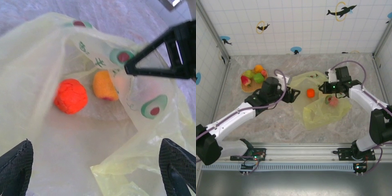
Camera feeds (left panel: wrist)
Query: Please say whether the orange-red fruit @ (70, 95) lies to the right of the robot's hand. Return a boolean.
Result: false
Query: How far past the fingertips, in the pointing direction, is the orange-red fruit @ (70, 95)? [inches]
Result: 7.4
